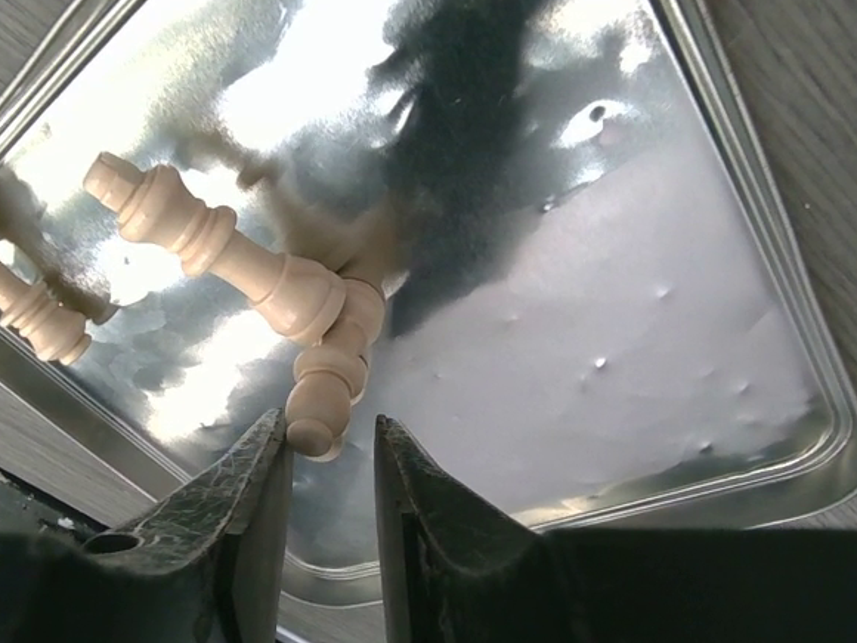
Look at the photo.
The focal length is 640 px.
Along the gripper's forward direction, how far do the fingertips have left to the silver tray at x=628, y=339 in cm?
1.3 centimeters.

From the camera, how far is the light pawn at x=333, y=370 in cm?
Approximately 13.0 centimeters.

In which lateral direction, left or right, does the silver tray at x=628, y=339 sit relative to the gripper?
I'm going with right.

